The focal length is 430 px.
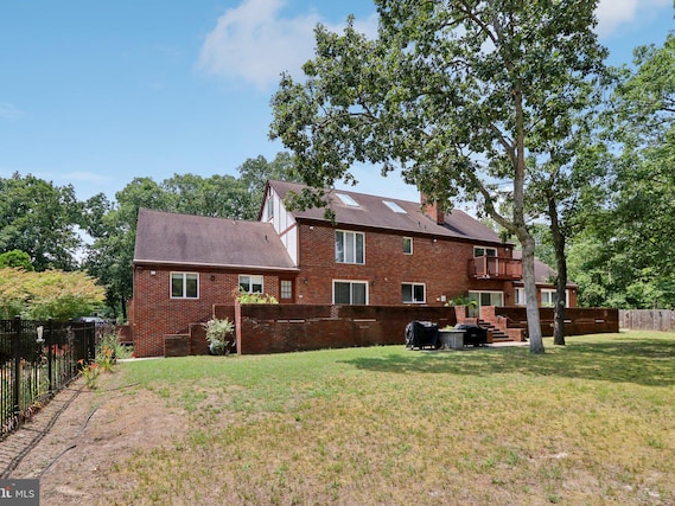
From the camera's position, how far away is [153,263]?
1818 cm

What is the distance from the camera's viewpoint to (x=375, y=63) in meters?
14.2

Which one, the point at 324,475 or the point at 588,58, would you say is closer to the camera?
the point at 324,475

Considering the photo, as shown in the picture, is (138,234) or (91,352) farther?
(138,234)

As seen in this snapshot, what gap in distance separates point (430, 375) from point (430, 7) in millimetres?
11494

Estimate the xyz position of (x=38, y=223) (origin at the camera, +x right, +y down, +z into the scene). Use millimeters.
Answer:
(-27691, -2747, 39989)

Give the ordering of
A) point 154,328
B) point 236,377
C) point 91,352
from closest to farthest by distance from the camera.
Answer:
point 236,377 < point 91,352 < point 154,328

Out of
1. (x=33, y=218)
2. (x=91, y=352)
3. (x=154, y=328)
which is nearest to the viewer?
(x=91, y=352)

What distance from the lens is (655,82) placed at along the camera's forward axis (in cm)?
1517

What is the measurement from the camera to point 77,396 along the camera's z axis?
28.1 feet

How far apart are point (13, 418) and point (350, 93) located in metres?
12.2

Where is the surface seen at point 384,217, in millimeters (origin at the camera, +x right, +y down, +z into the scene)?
(2755, -2070, 25145)

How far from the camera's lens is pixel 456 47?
1454 cm

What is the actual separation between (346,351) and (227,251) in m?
8.43

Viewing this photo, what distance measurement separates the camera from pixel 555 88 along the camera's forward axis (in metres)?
14.0

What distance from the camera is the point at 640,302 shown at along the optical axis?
4058cm

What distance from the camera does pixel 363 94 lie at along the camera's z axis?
14.6 metres

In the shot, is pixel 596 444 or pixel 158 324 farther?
pixel 158 324

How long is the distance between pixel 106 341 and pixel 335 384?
33.0 ft

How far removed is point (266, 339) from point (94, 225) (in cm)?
3643

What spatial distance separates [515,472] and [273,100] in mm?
12971

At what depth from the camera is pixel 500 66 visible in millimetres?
13086

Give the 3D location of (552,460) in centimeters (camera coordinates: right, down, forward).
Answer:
(242, 234, 489)
